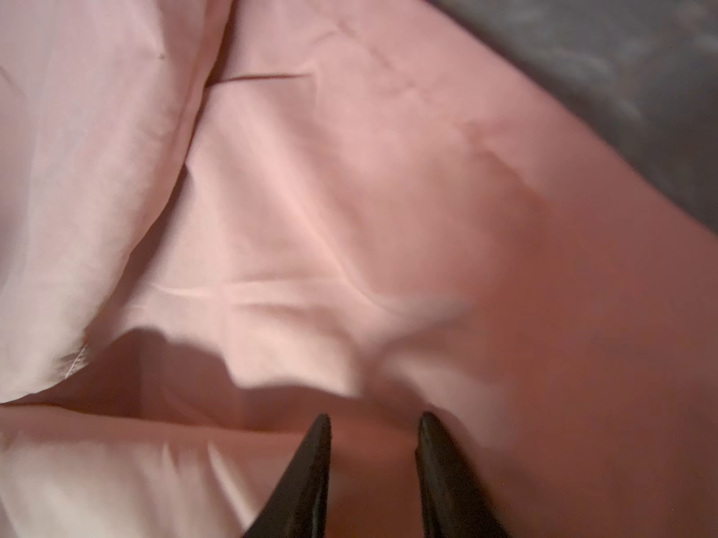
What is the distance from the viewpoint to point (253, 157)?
10.9 cm

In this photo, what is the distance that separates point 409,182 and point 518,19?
1.87 inches

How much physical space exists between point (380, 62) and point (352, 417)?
0.108 m

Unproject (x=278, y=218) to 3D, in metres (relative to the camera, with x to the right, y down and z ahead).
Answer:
(-0.028, -0.017, 0.107)

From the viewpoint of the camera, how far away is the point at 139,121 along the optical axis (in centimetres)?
11.0

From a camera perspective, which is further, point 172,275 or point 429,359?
point 172,275

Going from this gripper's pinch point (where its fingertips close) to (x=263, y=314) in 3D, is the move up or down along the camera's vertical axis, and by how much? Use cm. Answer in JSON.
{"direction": "up", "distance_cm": 3.3}

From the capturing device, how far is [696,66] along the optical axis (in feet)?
0.200

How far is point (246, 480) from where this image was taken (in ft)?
0.351

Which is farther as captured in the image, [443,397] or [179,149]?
[179,149]

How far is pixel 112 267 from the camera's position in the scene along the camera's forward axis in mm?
129

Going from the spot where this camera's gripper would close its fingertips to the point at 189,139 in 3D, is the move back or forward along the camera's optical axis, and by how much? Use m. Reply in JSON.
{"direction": "forward", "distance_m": 0.025}

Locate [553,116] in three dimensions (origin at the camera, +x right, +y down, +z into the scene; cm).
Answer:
(5.2, -3.8, 7.7)

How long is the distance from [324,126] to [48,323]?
143mm

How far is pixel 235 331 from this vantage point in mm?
117

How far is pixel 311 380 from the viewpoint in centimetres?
10.7

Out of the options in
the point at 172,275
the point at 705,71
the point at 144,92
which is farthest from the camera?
the point at 172,275

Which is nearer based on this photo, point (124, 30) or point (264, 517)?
point (264, 517)

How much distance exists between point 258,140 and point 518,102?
8.3 centimetres

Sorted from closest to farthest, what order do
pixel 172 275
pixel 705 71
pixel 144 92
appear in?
pixel 705 71 → pixel 144 92 → pixel 172 275

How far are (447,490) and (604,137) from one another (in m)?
0.086

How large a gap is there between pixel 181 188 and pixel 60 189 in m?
0.054

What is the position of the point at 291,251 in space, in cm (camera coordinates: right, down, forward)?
(-2.3, -0.6, 10.6)

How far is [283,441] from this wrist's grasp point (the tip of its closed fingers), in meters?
0.035

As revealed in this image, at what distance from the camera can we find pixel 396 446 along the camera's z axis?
0.097m

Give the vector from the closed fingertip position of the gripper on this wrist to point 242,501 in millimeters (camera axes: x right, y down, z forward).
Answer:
(-41, 25, 9)

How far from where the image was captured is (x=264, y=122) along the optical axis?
0.345 ft
